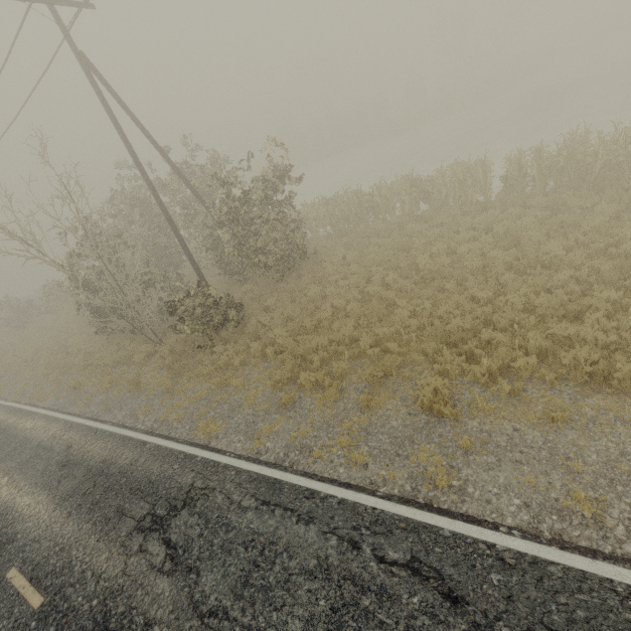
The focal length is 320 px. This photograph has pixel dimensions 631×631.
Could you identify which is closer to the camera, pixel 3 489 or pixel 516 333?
pixel 516 333

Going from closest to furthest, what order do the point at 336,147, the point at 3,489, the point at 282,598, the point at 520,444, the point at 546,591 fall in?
the point at 546,591 → the point at 282,598 → the point at 520,444 → the point at 3,489 → the point at 336,147

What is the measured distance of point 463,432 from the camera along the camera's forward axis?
6.27 metres

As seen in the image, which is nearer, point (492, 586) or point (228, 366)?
point (492, 586)

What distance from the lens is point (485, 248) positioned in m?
11.0

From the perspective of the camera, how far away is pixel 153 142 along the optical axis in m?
13.1

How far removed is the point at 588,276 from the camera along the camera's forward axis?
8662 millimetres

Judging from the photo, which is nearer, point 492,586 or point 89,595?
point 492,586

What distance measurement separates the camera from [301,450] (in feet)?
24.0

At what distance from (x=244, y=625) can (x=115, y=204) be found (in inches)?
889

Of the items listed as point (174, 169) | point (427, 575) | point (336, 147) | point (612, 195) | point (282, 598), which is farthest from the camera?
point (336, 147)

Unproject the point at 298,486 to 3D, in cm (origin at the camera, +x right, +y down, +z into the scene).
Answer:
(-34, 347, 645)

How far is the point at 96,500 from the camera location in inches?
317

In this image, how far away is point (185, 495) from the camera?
7228 millimetres

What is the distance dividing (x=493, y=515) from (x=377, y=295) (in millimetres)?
7492

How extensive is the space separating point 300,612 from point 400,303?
7.85 metres

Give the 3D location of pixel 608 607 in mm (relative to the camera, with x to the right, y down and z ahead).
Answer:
(3458, 3446, 3753)

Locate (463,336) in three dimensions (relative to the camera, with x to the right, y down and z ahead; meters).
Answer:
(3.64, 0.51, 7.82)

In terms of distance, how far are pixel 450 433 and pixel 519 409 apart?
1395 millimetres

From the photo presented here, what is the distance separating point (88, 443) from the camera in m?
10.3

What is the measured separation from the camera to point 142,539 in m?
6.68
